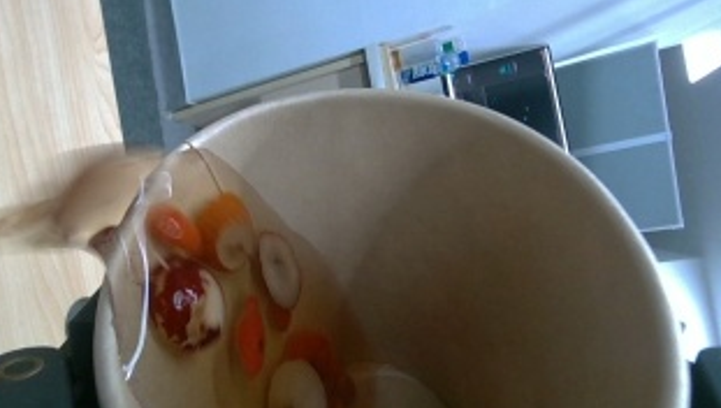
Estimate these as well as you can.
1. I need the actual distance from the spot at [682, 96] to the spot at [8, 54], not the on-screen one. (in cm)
247.6 centimetres
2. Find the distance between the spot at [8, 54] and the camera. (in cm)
36.3 centimetres
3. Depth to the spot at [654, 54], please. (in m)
2.005 metres
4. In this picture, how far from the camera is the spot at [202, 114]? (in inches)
64.9 inches
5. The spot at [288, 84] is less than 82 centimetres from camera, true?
No
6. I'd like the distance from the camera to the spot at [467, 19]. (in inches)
56.1 inches
